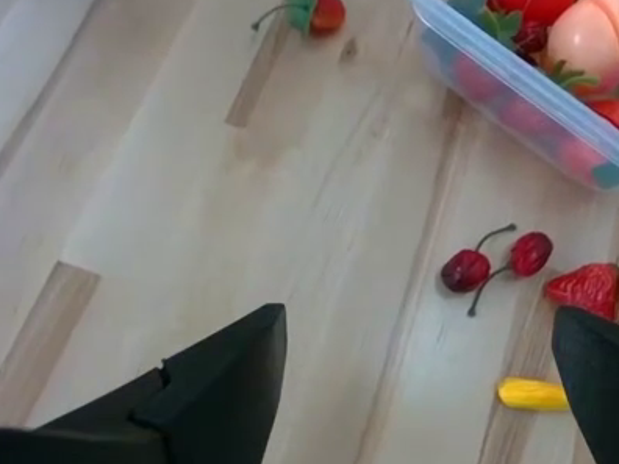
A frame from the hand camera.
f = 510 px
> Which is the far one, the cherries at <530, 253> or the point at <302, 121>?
The point at <302, 121>.
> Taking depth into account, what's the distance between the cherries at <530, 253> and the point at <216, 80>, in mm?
About 190 mm.
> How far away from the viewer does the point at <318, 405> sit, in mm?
About 237 mm.
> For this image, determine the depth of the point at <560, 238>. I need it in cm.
About 25.7 cm.
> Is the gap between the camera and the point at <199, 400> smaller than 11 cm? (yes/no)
Yes.
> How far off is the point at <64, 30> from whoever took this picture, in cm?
About 29.3 cm.
